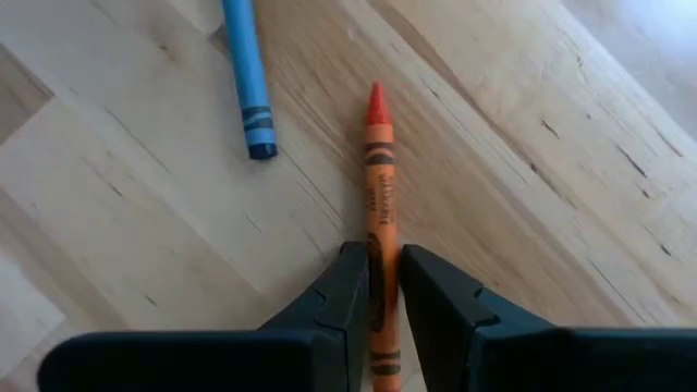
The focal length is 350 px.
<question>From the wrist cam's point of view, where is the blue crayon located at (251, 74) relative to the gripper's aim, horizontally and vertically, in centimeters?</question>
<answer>4.1 cm to the left, then 5.3 cm up</answer>
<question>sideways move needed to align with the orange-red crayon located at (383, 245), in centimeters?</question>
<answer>0.2 cm to the left</answer>
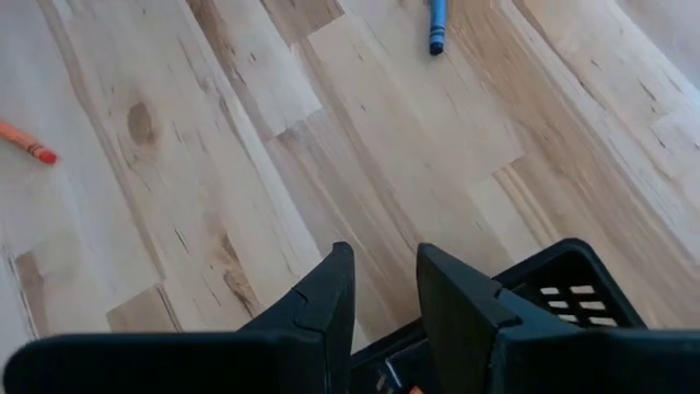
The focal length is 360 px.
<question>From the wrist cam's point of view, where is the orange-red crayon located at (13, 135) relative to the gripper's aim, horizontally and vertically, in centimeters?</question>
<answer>24.3 cm to the left, then 1.1 cm up</answer>
